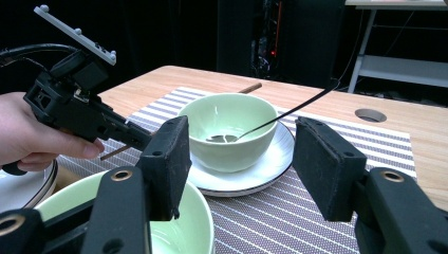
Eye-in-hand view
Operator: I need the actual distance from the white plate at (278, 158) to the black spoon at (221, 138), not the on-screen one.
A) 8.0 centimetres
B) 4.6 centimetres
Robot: A)
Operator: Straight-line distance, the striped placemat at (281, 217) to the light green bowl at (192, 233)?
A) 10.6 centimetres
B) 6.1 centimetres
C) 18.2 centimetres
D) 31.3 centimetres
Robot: A)
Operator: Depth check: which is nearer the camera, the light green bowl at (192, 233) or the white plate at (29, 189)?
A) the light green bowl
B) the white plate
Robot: A)
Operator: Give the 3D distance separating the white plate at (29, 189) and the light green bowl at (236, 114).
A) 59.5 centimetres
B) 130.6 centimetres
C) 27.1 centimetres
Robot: C)
